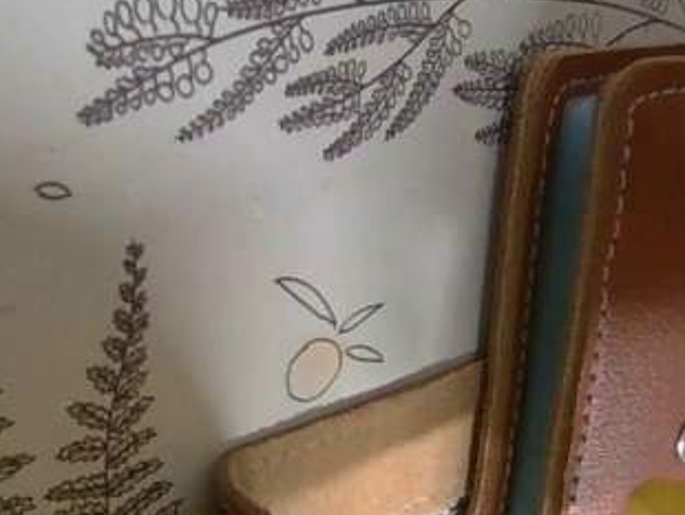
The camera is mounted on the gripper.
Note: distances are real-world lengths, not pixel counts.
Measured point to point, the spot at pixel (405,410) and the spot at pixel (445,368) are 0.010 m apart.
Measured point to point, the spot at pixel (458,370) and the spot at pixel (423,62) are 0.042 m apart.
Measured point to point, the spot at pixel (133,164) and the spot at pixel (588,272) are 0.058 m apart.
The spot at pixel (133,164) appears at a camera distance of 0.076 m.
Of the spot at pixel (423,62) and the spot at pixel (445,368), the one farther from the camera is the spot at pixel (445,368).
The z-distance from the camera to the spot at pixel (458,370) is 0.117 m.
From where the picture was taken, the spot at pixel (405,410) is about 0.112 m away.
